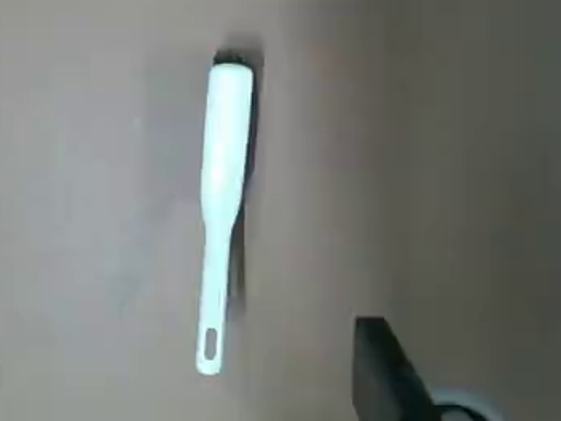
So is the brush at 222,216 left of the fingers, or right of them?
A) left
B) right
B)
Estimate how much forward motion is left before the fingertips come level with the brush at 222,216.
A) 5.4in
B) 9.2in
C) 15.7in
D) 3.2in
C)
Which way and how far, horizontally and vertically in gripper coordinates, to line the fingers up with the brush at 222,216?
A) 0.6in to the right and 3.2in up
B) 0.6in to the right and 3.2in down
B)
